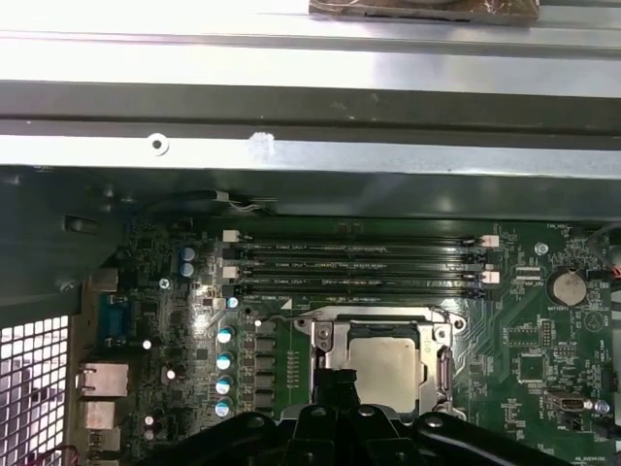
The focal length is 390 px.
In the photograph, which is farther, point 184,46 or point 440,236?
point 184,46

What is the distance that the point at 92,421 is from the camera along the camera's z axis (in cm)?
19.6

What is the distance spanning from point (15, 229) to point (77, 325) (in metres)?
0.093

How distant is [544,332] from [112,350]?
0.254 meters

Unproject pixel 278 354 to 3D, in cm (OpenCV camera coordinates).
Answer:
(-1.7, 6.9, 22.7)

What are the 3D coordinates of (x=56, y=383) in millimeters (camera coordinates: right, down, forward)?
(-120, 70, 181)

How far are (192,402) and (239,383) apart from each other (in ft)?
0.096

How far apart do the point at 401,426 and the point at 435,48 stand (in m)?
0.253

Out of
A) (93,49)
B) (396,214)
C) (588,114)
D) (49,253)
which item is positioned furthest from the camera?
(93,49)

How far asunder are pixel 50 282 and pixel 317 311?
0.135 meters

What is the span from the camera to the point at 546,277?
0.768 ft

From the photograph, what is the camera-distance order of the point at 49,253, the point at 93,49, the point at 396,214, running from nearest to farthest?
the point at 49,253 → the point at 396,214 → the point at 93,49

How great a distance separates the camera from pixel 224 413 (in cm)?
21.8

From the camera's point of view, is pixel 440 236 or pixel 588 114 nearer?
pixel 588 114

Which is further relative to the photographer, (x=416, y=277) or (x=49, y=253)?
(x=416, y=277)

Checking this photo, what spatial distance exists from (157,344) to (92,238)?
91 millimetres

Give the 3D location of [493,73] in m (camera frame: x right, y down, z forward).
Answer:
(0.130, -0.115, 0.268)

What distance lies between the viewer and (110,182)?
0.151 metres

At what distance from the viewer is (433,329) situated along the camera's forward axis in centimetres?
22.5

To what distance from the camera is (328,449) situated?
91 millimetres

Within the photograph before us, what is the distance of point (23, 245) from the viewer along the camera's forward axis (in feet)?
0.412

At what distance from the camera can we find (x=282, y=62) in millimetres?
265

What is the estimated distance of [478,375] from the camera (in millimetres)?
229
